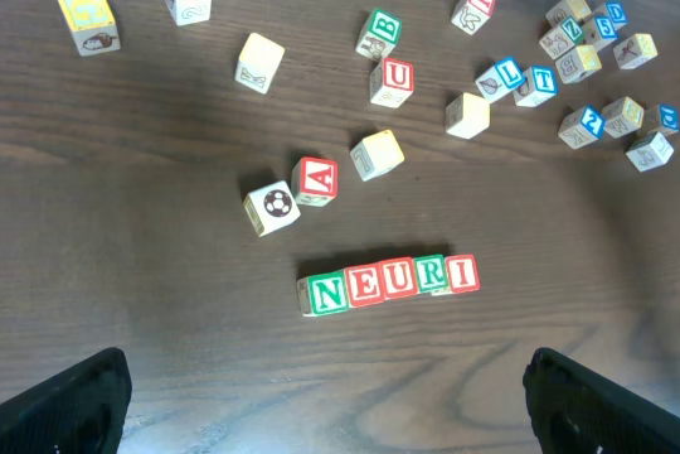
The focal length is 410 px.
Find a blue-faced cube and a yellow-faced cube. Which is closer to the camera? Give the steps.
Blue-faced cube: pixel (538, 90), depth ≈ 42.4 cm
Yellow-faced cube: pixel (467, 109), depth ≈ 38.5 cm
Compare the depths: 38.5 < 42.4
Answer: yellow-faced cube
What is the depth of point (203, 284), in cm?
30.3
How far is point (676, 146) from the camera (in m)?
0.531
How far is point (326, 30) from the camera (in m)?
0.388
